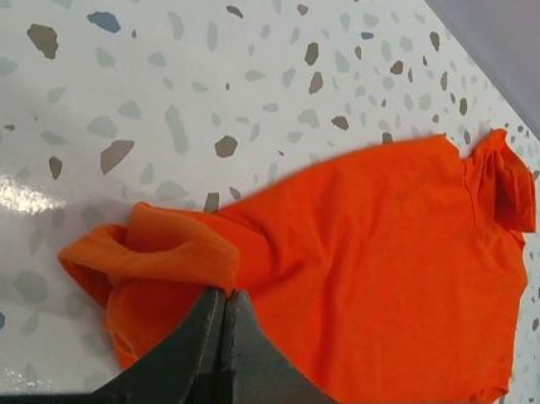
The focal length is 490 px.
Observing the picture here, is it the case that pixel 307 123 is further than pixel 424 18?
No

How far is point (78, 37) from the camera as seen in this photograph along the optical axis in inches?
11.07

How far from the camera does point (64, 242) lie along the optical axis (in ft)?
0.904

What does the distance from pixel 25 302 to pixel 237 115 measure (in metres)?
0.182

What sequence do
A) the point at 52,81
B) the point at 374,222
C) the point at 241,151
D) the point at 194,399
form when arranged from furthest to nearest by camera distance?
the point at 374,222
the point at 241,151
the point at 52,81
the point at 194,399

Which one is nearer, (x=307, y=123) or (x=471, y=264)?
(x=307, y=123)

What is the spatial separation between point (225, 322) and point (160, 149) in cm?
21.8

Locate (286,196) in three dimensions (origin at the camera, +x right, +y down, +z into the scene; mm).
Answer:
(12, -4, 360)

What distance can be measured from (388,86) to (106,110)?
0.263 meters

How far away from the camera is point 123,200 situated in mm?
297

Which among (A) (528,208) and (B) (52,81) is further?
(A) (528,208)

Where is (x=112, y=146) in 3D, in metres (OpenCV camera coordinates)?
(-0.095, -0.033, 0.293)

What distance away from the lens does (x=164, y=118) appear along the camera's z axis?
12.35 inches

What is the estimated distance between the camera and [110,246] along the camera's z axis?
25.0 centimetres

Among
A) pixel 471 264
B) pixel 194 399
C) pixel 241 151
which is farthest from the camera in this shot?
pixel 471 264

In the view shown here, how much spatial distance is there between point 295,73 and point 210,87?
78 millimetres

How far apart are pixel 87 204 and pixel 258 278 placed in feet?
0.408

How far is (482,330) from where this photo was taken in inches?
20.06

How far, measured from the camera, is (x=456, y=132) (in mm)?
514

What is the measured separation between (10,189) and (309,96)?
0.228 m

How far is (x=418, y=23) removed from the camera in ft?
1.558

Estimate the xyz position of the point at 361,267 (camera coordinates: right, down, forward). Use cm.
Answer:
(7.5, 5.4, 40.5)

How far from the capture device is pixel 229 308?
121 millimetres
